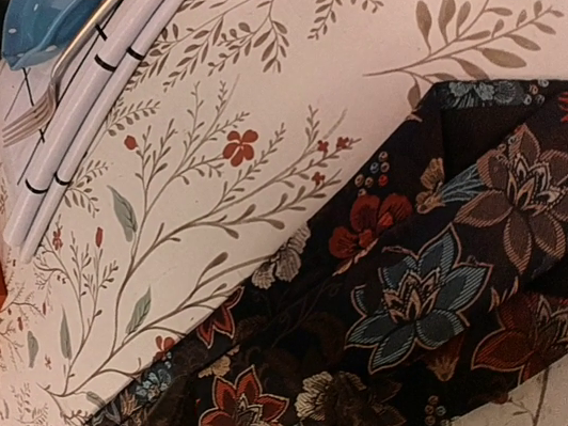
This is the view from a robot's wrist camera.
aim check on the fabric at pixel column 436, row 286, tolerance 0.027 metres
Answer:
no
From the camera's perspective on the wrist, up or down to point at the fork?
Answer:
up
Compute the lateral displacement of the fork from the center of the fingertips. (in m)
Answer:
left by 0.149
